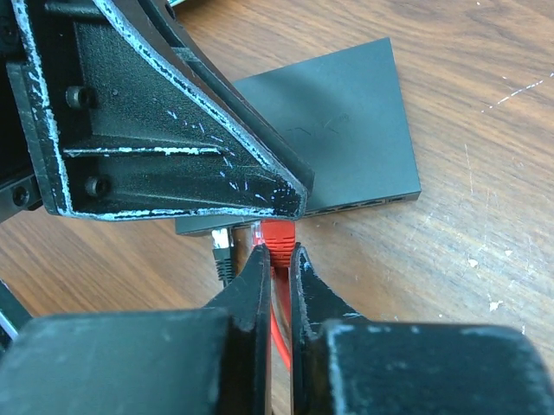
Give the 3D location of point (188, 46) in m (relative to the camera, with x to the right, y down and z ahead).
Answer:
(-0.033, -0.058, 0.118)

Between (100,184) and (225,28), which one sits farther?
(225,28)

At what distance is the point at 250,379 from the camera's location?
0.181 ft

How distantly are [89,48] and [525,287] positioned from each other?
9.07 inches

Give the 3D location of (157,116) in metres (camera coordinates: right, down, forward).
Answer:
(-0.039, -0.030, 0.104)

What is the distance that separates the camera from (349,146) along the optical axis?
0.672 feet

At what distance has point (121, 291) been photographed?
0.875ft

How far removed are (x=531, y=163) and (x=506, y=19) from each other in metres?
0.095

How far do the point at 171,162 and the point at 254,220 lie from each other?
112mm

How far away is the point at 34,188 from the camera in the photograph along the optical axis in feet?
0.339

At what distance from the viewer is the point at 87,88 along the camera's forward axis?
0.100 metres

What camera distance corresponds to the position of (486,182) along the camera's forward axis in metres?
0.203

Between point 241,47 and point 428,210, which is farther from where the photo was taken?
point 241,47

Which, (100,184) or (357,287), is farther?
(357,287)

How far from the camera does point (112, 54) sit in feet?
0.315

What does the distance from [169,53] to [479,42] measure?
0.681 feet

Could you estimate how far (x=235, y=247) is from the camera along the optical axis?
0.797 feet

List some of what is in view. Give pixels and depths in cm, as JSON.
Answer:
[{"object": "flat black switch", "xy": [346, 121], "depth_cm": 20.8}, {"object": "red plug", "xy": [279, 232], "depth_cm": 13.6}, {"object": "black plug", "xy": [222, 244], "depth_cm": 23.1}]
